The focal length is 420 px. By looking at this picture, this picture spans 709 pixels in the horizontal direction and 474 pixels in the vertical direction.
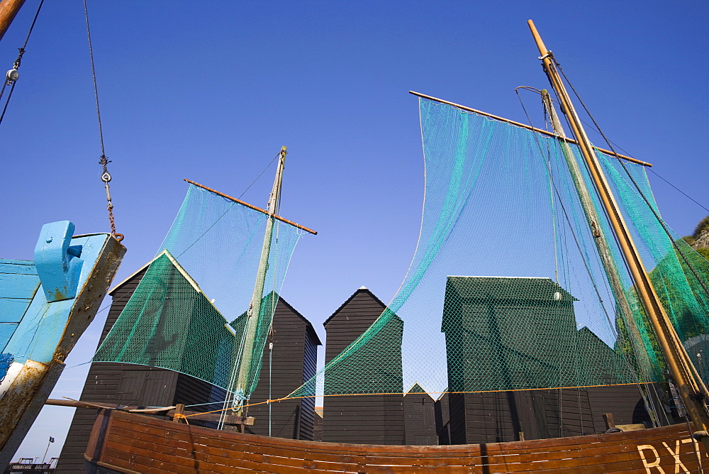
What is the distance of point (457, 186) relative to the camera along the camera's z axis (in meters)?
8.02

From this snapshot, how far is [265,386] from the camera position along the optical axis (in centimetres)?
1669

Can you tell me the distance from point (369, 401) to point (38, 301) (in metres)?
12.7

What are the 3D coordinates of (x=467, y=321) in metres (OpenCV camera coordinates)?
(2.15, 1.61, 7.95)

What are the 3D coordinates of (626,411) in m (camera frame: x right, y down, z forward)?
(8.72, 5.58, 13.41)

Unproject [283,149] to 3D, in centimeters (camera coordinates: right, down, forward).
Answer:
(-254, -312, 1493)

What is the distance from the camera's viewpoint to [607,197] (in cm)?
507

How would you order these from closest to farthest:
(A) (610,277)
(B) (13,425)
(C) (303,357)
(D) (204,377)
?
(B) (13,425) < (A) (610,277) < (D) (204,377) < (C) (303,357)

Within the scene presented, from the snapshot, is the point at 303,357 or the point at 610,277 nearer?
the point at 610,277

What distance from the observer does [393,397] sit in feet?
51.4

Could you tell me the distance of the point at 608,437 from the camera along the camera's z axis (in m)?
5.81

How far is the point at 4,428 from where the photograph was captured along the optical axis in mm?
3934

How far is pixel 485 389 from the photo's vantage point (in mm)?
6762

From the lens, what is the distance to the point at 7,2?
451 centimetres

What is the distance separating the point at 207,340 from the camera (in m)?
10.6

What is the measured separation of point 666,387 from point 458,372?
20.2 ft

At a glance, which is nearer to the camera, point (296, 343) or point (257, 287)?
point (257, 287)

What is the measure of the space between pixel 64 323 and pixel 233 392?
6.19m

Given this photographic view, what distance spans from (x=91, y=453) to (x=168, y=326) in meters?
3.14

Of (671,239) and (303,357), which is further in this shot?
(303,357)

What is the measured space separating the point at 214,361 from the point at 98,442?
3.22 m

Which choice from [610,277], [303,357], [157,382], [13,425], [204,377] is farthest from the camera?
[303,357]

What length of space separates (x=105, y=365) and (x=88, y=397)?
111cm
